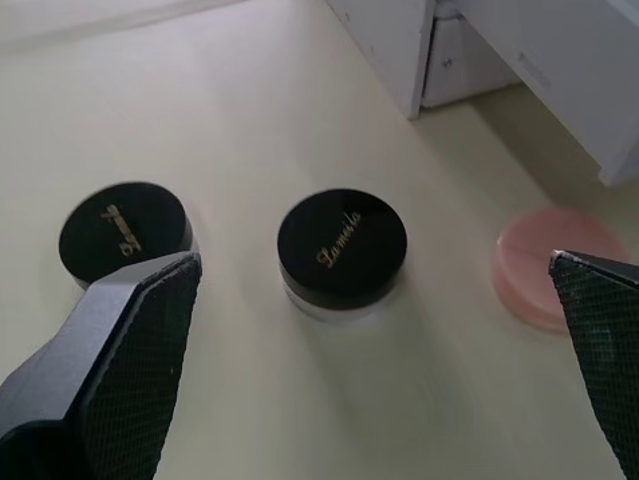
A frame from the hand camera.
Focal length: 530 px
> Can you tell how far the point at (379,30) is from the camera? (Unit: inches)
11 in
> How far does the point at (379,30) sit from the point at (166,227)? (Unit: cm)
15 cm
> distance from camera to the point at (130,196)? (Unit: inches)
9 in
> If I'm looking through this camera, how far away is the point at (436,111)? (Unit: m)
0.28 m
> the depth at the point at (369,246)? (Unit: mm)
208 mm
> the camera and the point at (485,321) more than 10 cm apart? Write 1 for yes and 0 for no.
1
